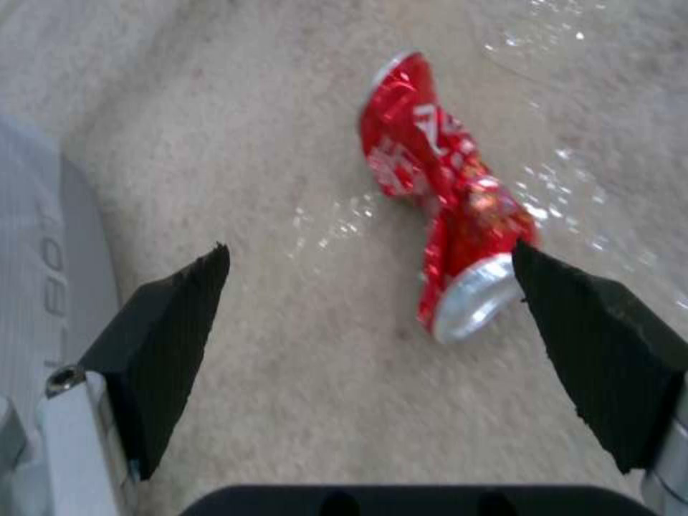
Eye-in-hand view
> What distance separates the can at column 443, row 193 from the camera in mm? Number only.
184
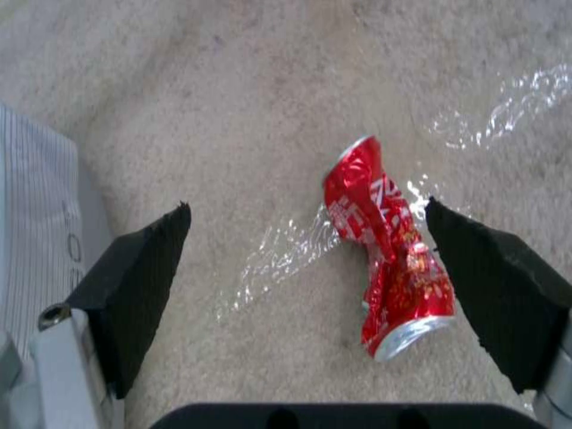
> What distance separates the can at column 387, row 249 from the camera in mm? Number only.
202
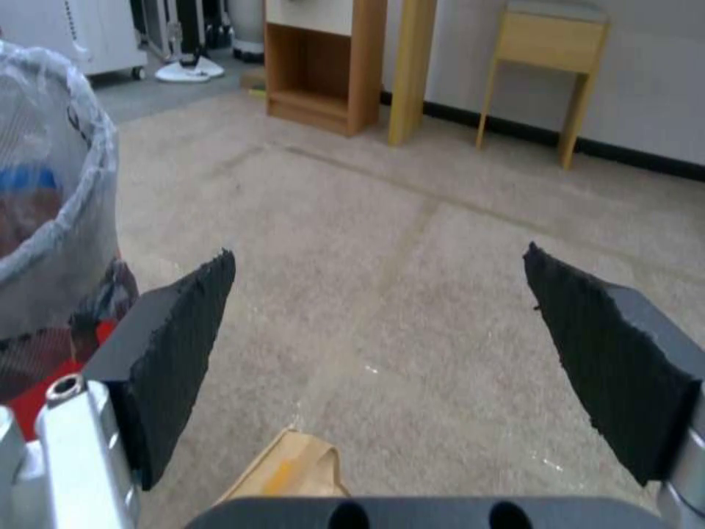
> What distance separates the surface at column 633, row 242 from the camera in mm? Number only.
958
